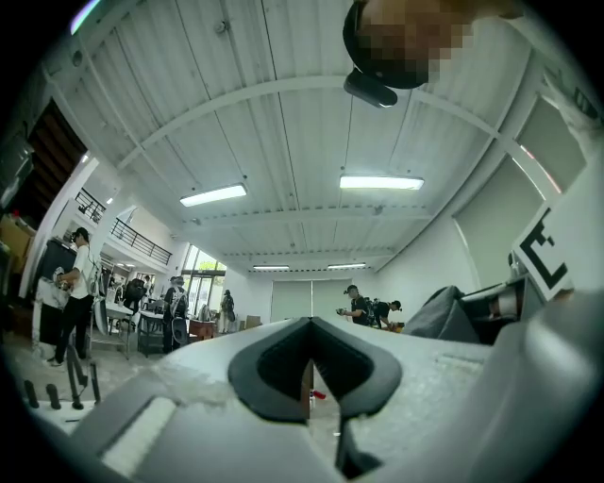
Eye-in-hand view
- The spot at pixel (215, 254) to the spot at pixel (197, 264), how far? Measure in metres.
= 2.90
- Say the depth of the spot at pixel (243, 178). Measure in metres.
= 1.88
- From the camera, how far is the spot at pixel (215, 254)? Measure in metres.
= 3.89
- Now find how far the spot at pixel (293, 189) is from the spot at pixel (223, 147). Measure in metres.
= 1.14
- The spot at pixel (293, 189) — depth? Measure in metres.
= 2.11
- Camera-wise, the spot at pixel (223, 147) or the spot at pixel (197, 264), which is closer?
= spot at pixel (223, 147)
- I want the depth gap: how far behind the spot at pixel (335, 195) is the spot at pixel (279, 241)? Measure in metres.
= 1.38
